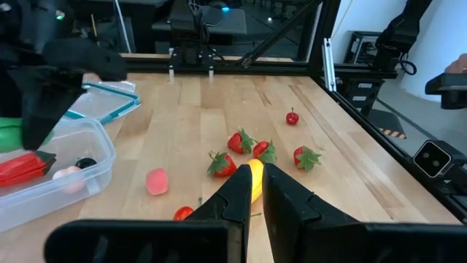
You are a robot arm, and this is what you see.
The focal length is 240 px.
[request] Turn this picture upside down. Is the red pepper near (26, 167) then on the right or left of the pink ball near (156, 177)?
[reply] right
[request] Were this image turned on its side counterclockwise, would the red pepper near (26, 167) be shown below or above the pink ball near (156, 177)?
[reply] below
